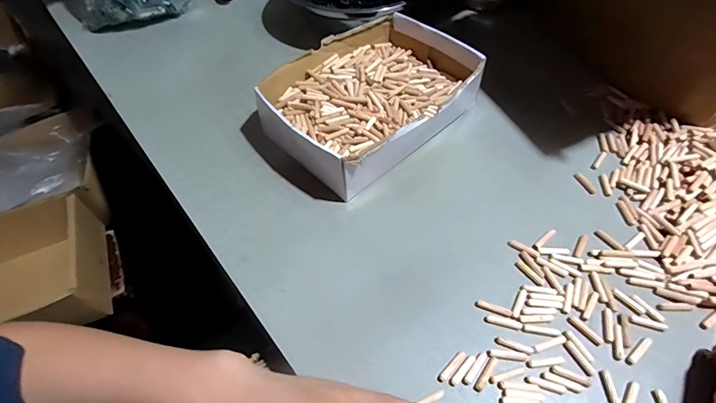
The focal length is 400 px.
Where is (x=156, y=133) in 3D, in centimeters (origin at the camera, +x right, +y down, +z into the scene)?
(-26.4, -8.9, 52.2)

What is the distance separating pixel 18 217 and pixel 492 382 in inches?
30.83

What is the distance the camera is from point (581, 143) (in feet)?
1.53

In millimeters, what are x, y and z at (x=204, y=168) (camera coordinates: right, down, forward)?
(-184, -40, 479)

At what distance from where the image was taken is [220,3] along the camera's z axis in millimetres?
709

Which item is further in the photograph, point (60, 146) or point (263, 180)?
point (60, 146)

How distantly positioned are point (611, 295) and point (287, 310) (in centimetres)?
28.8

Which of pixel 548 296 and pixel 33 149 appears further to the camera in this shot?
pixel 33 149

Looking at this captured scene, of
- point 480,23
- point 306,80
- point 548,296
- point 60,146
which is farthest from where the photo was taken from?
point 60,146

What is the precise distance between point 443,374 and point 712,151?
0.36 meters

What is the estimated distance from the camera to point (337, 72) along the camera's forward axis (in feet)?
1.66

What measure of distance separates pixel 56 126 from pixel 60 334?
718 millimetres

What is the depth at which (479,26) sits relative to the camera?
0.66m

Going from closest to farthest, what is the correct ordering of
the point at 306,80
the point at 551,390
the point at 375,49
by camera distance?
the point at 551,390 → the point at 306,80 → the point at 375,49

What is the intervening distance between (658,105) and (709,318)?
0.923 feet

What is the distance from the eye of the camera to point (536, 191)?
42.1 cm

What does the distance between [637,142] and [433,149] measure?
233mm

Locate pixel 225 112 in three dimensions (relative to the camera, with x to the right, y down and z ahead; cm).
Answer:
(-17.1, -11.6, 51.5)

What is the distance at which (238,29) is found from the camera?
24.27 inches

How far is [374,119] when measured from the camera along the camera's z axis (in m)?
0.46

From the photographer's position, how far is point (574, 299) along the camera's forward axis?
347 millimetres

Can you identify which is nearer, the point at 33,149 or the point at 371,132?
the point at 371,132

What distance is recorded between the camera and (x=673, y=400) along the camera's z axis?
29.8 centimetres
